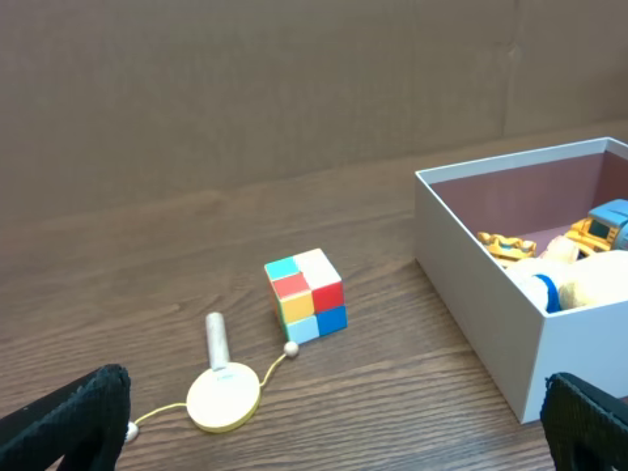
(1) From this vantage point, how far off is the colour cube seen at (306, 285)? Reply in plain English.
Solution: The distance from the camera to the colour cube seen at (306, 285) is 31.9 centimetres.
(2) I'd like to know the width of the colour cube seen at (306, 285). Reply in plain English.
Solution: The colour cube seen at (306, 285) has a width of 5.1 centimetres.
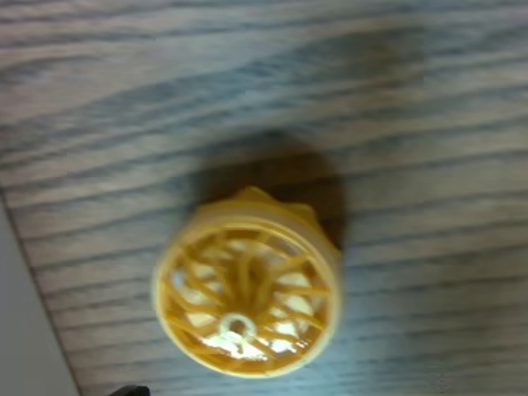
(3) From this vantage point, how far off is the small gold round toy seen at (248, 303)? Reply in plain English.
Solution: The distance from the camera to the small gold round toy seen at (248, 303) is 11.4 centimetres.
(4) I'd like to know the width of the small gold round toy seen at (248, 303). Reply in plain English.
Solution: The small gold round toy seen at (248, 303) has a width of 4.9 centimetres.
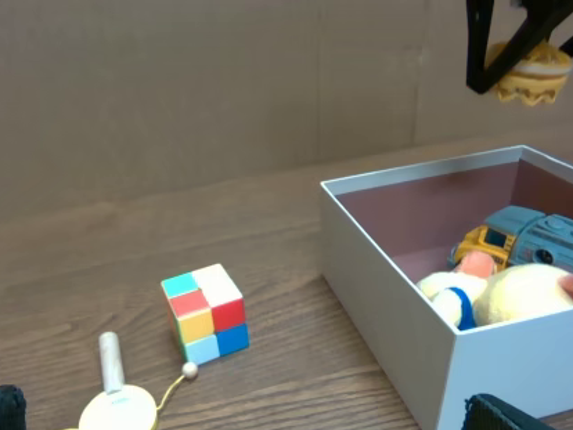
(5) From this vantage point, how far off is the colour cube seen at (206, 306)? Reply in plain English.
Solution: The distance from the camera to the colour cube seen at (206, 306) is 31.5 centimetres.
